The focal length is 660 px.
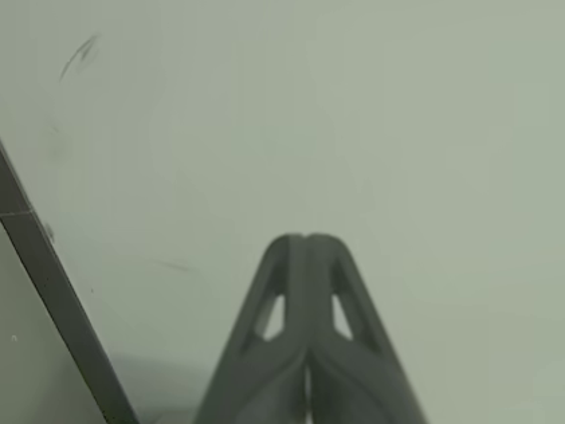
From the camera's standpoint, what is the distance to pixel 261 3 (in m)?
0.54

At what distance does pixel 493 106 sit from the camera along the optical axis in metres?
0.56

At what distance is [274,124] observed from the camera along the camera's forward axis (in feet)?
2.00

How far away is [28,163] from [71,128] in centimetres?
7.5

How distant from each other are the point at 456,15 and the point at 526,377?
0.43 meters

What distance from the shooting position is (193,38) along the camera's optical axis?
574 mm

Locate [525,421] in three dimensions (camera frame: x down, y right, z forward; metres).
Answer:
(0.246, 0.285, 0.775)

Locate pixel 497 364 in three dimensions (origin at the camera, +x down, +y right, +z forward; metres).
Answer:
(0.168, 0.237, 0.728)

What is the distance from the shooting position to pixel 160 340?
2.672 feet

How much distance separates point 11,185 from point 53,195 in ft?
0.14

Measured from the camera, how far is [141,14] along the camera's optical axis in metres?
0.57

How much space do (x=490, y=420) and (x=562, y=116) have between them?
0.40m

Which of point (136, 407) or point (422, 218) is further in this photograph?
point (136, 407)

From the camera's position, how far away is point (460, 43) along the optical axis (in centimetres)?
53.0

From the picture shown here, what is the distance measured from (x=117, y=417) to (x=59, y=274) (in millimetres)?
228

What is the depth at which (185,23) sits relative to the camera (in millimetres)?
568

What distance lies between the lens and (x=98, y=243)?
743mm

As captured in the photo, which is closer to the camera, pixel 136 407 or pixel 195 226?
pixel 195 226

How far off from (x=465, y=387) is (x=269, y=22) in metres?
0.47

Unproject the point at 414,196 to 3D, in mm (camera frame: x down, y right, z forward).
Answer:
(-15, 126, 624)
